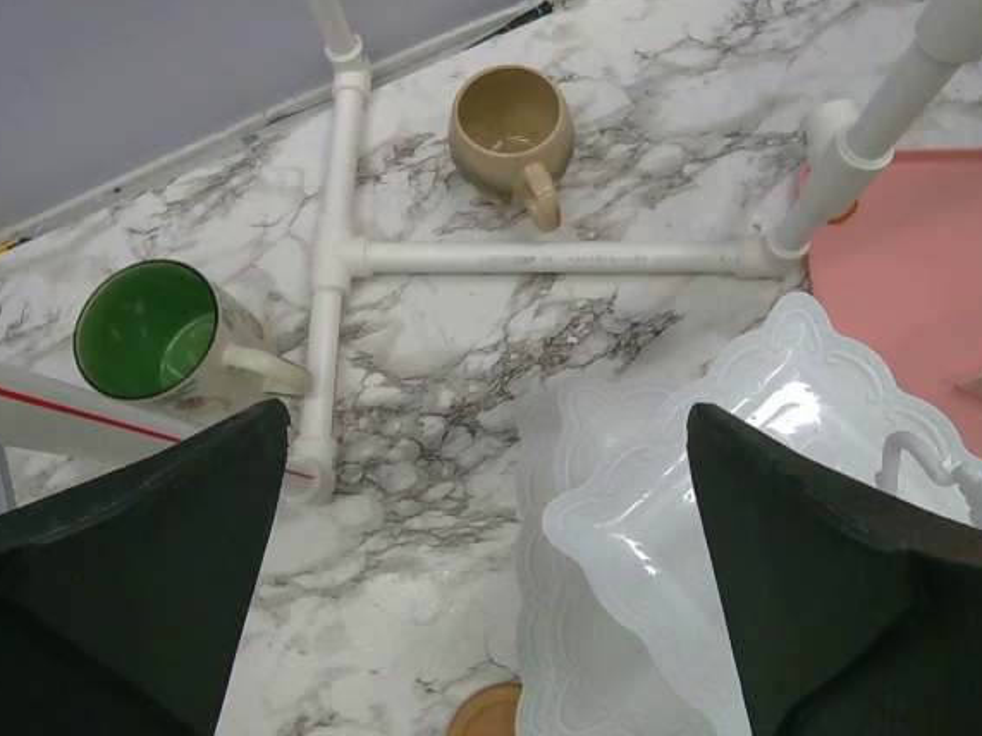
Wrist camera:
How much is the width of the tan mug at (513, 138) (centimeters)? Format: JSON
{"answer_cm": 9.7}
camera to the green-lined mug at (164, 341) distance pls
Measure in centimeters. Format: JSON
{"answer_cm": 51.5}
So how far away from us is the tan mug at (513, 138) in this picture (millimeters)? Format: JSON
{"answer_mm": 570}
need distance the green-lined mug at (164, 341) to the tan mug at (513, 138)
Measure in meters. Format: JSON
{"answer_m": 0.323}
